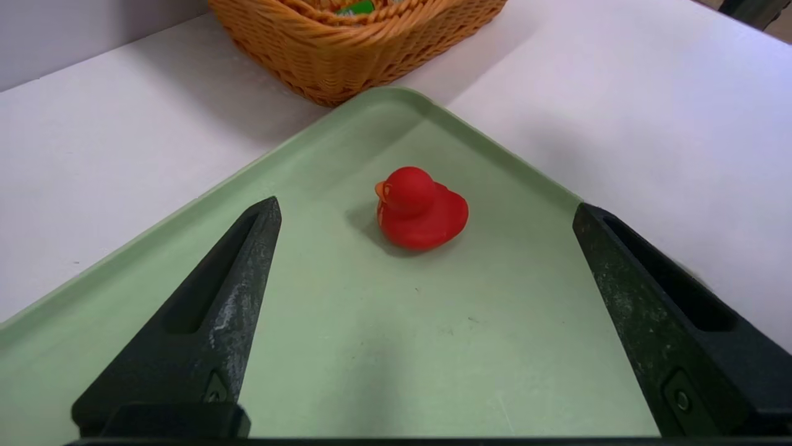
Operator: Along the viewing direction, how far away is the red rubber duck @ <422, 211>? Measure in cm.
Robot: about 21.1cm
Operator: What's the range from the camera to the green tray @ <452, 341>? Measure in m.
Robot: about 0.204m
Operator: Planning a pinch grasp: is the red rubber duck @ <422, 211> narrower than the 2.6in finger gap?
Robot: yep
